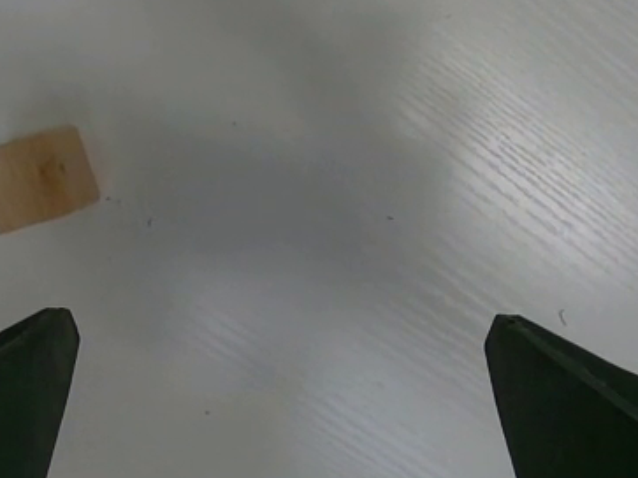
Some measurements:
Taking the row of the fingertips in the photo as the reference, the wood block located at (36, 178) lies above it.
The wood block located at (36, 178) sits 128 millimeters from the gripper's fingertips.
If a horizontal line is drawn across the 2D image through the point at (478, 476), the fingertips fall above it.
